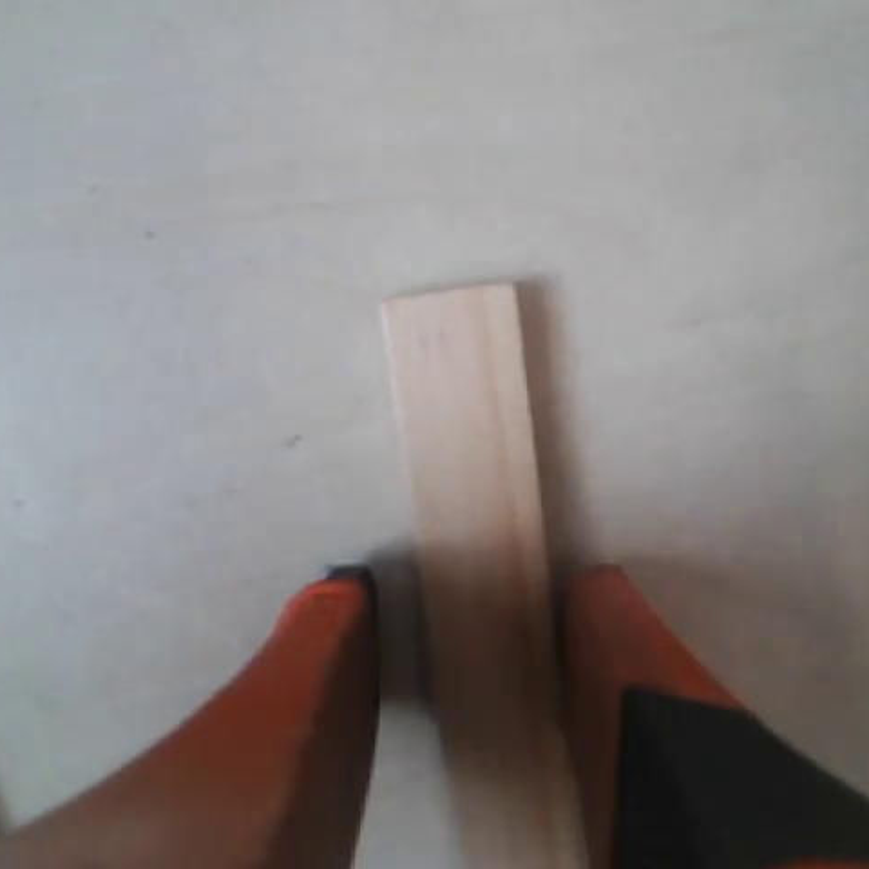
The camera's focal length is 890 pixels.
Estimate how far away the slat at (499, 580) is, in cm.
11.2
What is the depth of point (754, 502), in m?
0.12
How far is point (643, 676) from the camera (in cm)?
8.8
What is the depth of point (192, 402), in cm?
11.6
